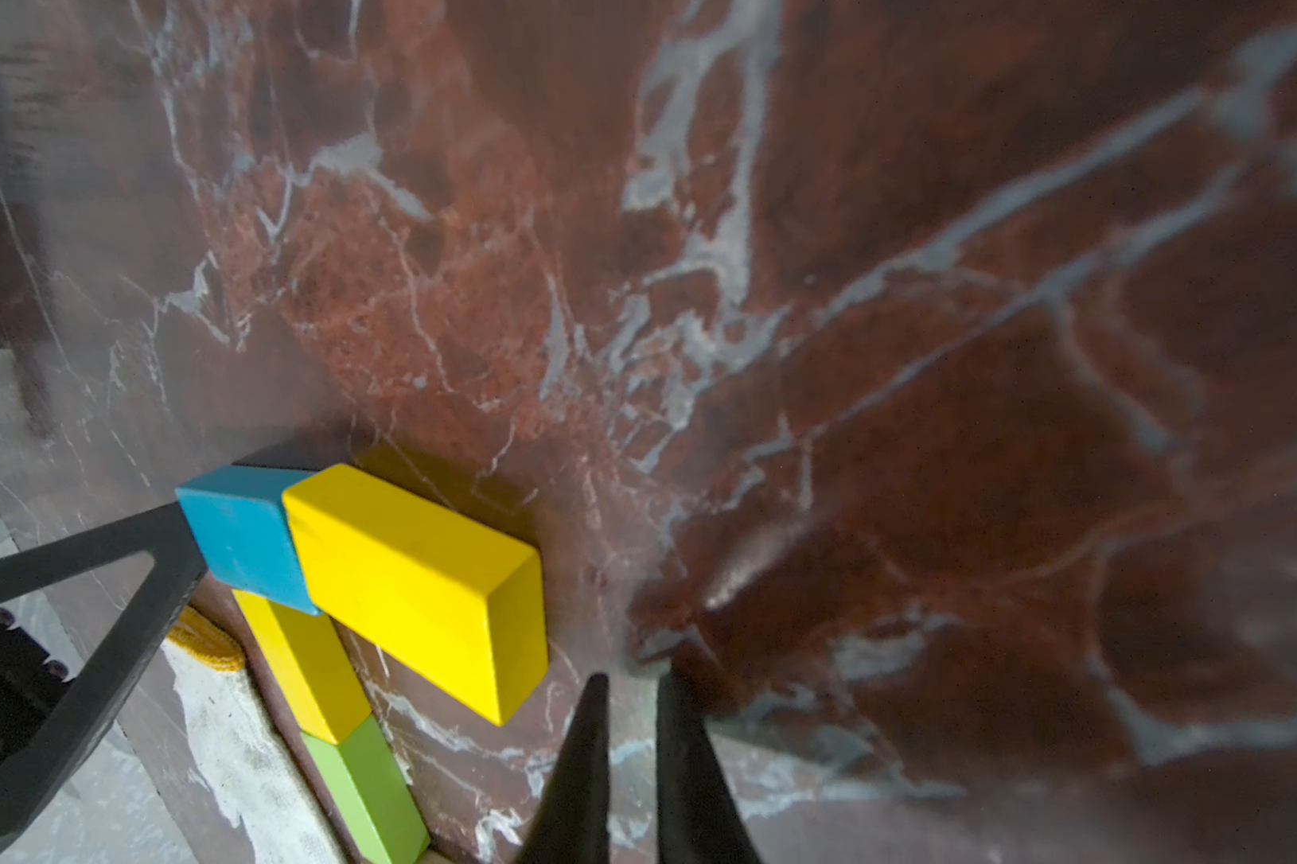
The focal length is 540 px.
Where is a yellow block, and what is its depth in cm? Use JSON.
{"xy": [423, 580], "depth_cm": 9.8}
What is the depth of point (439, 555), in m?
0.10
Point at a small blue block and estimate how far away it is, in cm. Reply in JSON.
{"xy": [232, 500], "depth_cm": 13.3}
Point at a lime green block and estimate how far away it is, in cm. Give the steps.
Pixel: (360, 769)
Edge pixels: (337, 807), (402, 776)
Size in pixels = √((402 − 337)² + (807 − 776)²) = 72 px
Real size ≈ 2.4 cm
Depth = focal length × real size / size in pixels = 540 × 2.4 / 72 = 18.0 cm
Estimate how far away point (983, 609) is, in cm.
6.3
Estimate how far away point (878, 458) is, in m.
0.06
